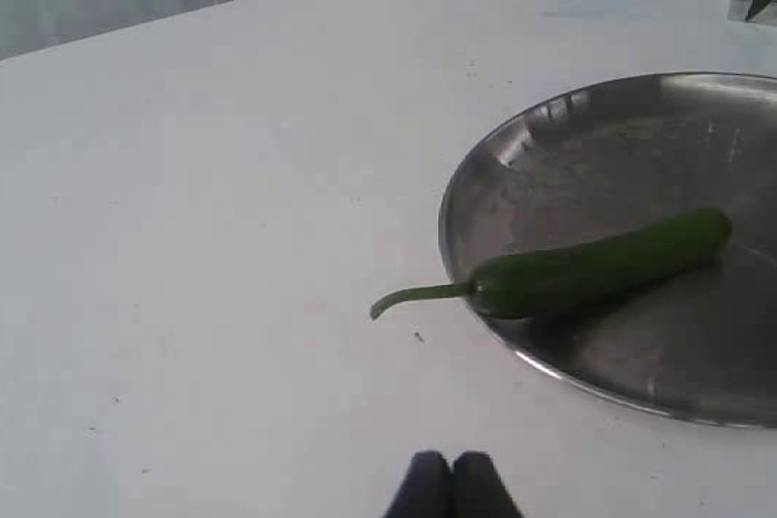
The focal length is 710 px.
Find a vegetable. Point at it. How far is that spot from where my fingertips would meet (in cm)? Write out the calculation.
Where the fingertips would meet: pixel (449, 505), depth ≈ 12.0 cm
Vegetable: pixel (602, 264), depth ≈ 30.1 cm
Forward = object depth - fingertip depth = 30.1 - 12.0 = 18.1 cm
Right of the fingertips ≈ 6.7 cm
Down from the fingertips ≈ -5.3 cm
Total distance = sqrt(forward^2 + right^2 + down^2) = sqrt(18.1^2 + 6.7^2 + (-5.3)^2) = 20.0 cm
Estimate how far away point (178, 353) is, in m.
0.32
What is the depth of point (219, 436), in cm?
28.3
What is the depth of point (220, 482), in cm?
26.6
